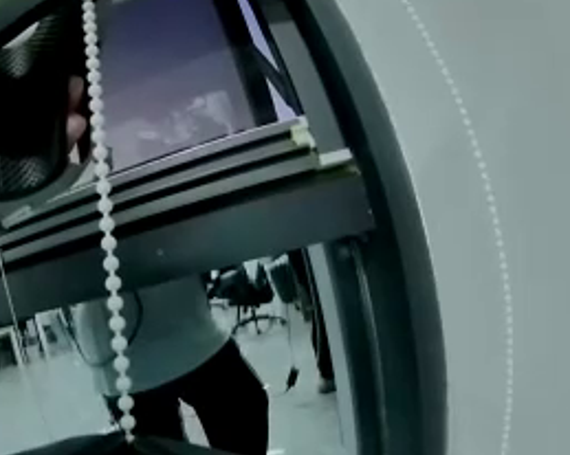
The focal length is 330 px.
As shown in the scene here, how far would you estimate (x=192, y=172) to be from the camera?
349 mm

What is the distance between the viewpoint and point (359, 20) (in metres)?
0.332

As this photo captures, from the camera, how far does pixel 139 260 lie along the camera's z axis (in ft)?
1.104

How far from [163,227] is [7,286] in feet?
0.712

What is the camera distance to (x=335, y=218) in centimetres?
37.5

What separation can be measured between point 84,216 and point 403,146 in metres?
0.335

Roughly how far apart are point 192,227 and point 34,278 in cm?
20.5

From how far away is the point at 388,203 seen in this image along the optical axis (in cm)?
34.2

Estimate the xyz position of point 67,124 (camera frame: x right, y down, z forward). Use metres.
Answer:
(-0.094, -0.052, 0.128)

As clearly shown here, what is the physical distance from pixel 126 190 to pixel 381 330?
346mm

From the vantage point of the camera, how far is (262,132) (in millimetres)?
364

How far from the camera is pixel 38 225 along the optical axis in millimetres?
312

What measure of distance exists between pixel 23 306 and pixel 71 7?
0.357 m

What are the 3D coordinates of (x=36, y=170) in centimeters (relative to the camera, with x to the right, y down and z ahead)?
(-11.2, -3.2, 12.6)

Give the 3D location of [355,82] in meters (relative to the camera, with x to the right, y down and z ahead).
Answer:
(0.075, -0.141, 0.345)

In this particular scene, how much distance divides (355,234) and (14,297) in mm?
411

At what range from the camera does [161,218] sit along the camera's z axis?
0.342m

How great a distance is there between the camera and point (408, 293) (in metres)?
0.340
